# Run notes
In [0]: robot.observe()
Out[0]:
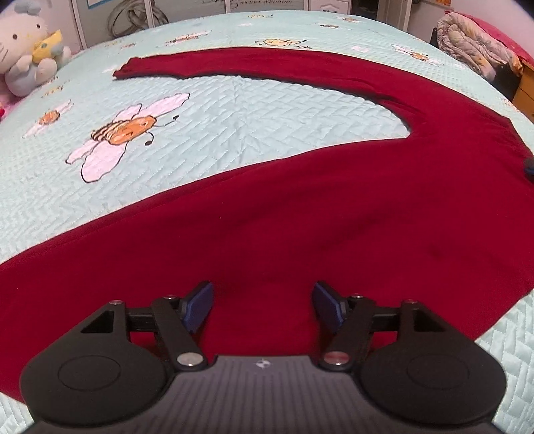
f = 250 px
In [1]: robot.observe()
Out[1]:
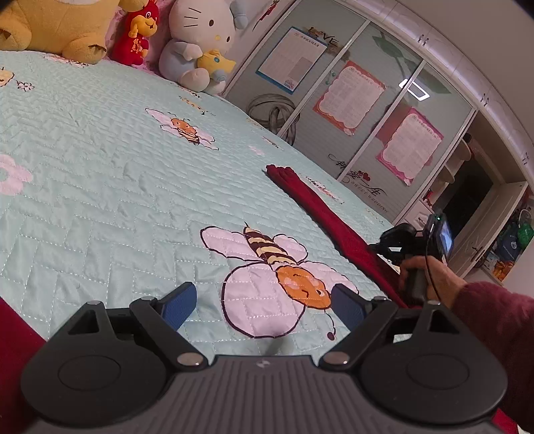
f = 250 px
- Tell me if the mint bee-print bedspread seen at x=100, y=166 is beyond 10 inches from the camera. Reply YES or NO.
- NO.
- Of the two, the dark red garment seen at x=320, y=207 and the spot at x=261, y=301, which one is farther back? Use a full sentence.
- Looking at the dark red garment seen at x=320, y=207 and the spot at x=261, y=301, the one further back is the dark red garment seen at x=320, y=207.
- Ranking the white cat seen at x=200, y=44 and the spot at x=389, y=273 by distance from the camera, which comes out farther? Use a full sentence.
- Comparing the white cat seen at x=200, y=44 with the spot at x=389, y=273, the object at greater depth is the white cat seen at x=200, y=44.
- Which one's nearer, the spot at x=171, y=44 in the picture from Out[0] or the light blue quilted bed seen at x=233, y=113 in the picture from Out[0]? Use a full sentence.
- Of the spot at x=171, y=44 in the picture from Out[0] and the light blue quilted bed seen at x=233, y=113 in the picture from Out[0], the one in front from the camera's view is the light blue quilted bed seen at x=233, y=113 in the picture from Out[0].
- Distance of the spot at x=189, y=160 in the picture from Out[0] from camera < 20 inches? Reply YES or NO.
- YES.
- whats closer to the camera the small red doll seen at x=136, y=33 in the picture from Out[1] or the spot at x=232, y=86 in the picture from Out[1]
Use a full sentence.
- In the comparison between the small red doll seen at x=136, y=33 in the picture from Out[1] and the spot at x=232, y=86 in the picture from Out[1], the closer to the camera is the small red doll seen at x=136, y=33 in the picture from Out[1].
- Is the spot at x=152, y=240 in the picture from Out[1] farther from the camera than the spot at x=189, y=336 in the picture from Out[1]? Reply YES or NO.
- YES.
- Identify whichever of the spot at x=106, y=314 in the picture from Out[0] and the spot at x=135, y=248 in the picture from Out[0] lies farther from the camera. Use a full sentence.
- Looking at the spot at x=106, y=314 in the picture from Out[0] and the spot at x=135, y=248 in the picture from Out[0], the one further back is the spot at x=135, y=248 in the picture from Out[0].
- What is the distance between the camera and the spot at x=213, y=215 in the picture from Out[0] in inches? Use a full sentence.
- The spot at x=213, y=215 in the picture from Out[0] lies at roughly 7.2 inches from the camera.
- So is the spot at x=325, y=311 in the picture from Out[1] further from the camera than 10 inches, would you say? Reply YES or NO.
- NO.
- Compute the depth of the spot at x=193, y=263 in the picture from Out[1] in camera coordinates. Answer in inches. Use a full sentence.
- The spot at x=193, y=263 in the picture from Out[1] sits 6.6 inches from the camera.
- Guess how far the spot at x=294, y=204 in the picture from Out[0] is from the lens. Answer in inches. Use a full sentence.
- The z-distance from the camera to the spot at x=294, y=204 in the picture from Out[0] is 7.3 inches.
